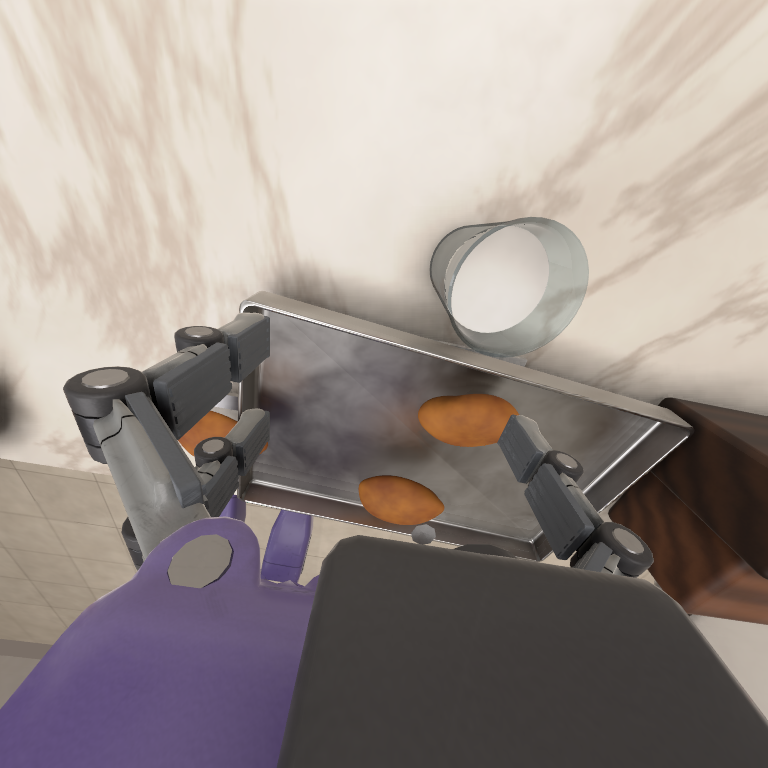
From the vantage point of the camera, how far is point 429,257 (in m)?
0.26

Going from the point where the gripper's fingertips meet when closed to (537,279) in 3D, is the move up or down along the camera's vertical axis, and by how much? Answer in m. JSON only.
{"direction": "up", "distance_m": 0.079}

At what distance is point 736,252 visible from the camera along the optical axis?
0.827ft

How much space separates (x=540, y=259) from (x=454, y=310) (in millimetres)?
58

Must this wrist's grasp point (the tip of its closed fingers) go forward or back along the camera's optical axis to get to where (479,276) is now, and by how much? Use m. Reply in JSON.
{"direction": "forward", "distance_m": 0.027}

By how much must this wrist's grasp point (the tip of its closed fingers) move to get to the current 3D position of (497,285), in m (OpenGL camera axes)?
(0.070, 0.076, -0.029)

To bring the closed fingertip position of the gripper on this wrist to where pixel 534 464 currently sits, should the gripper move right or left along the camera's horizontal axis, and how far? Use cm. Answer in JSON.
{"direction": "right", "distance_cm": 6.6}

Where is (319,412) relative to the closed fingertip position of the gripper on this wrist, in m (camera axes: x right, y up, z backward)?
(-0.078, -0.021, -0.175)

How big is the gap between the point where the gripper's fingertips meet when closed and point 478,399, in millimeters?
126

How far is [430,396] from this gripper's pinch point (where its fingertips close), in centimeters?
16.3

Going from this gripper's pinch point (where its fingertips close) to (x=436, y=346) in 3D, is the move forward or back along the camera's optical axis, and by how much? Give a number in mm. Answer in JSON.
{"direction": "forward", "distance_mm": 110}

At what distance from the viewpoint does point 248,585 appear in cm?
3.8

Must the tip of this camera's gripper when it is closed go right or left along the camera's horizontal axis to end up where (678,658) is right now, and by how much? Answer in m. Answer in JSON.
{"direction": "right", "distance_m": 0.018}

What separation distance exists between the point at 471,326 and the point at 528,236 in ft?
0.20

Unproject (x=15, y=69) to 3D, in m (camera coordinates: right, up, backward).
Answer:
(-0.272, 0.232, -0.209)

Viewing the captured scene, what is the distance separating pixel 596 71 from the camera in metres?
0.20

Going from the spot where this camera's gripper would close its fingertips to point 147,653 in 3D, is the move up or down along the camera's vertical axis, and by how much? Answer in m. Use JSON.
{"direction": "down", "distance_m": 0.016}

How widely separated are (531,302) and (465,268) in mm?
51

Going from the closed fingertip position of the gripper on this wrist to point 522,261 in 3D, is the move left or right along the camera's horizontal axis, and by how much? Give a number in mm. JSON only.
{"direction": "right", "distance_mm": 82}

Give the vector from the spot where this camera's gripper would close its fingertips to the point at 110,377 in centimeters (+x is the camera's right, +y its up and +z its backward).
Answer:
(-7.0, 1.4, 8.4)
